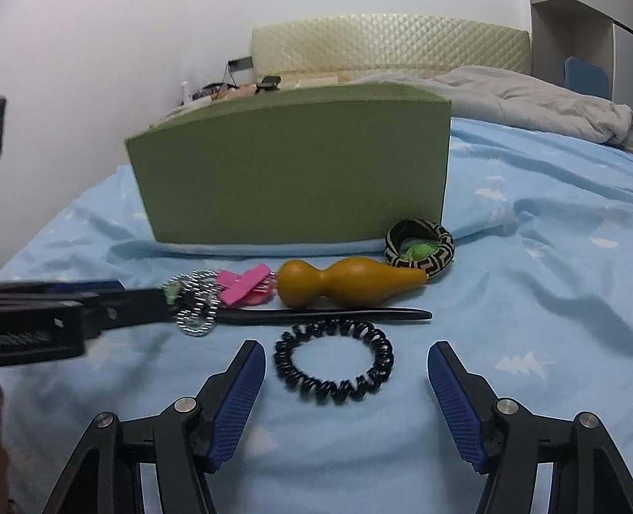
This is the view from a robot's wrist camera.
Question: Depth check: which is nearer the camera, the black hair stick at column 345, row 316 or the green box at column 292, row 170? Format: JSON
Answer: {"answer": "black hair stick"}

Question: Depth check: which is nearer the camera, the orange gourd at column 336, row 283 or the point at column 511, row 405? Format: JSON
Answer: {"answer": "point at column 511, row 405"}

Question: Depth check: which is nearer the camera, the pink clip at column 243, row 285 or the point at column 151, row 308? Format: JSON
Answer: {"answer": "point at column 151, row 308"}

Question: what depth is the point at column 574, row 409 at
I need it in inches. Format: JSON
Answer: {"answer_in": 3.3}

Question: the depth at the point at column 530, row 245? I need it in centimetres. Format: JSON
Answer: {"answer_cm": 19.5}

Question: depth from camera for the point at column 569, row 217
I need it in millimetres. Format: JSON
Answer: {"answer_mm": 215}

